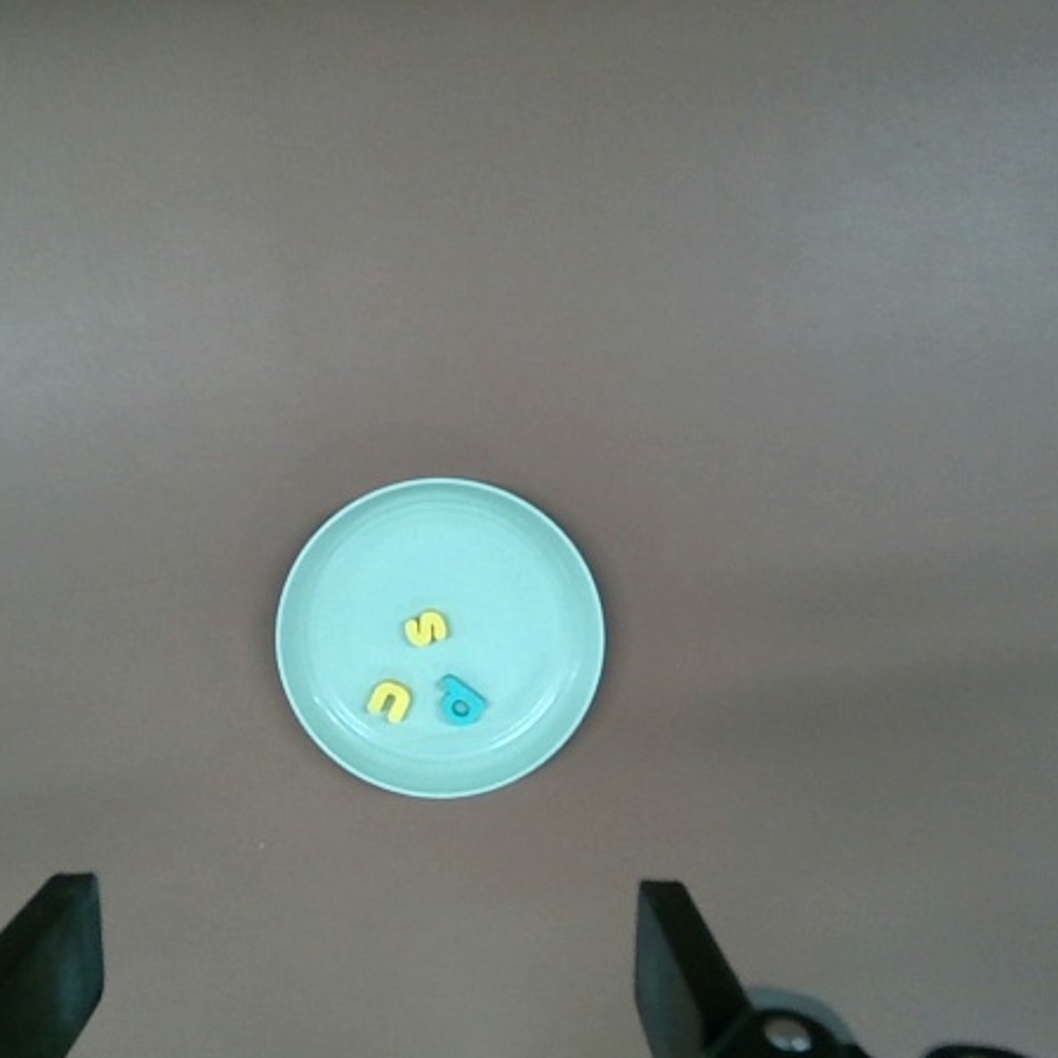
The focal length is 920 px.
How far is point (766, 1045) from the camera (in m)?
0.10
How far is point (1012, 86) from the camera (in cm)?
51.6
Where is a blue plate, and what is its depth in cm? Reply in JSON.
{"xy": [486, 696], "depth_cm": 57.5}
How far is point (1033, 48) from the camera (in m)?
0.51
